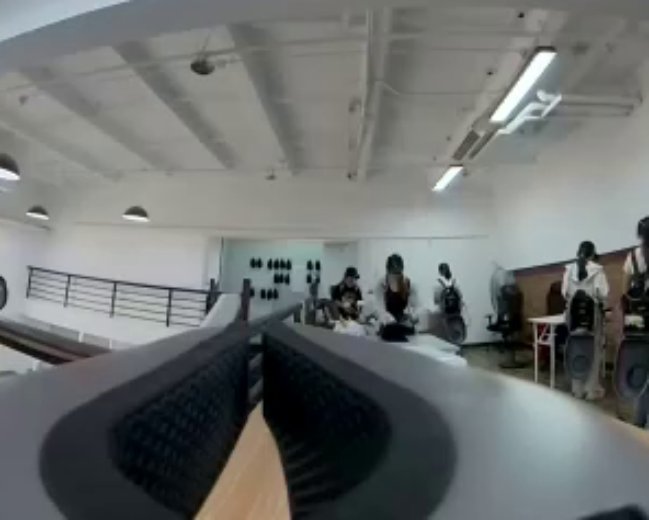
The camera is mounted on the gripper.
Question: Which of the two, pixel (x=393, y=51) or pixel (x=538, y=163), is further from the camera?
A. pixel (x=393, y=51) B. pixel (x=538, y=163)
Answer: B

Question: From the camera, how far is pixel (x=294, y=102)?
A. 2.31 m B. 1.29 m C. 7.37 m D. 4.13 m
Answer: D

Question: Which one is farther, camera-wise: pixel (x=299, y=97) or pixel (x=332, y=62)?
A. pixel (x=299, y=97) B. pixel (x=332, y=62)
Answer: A

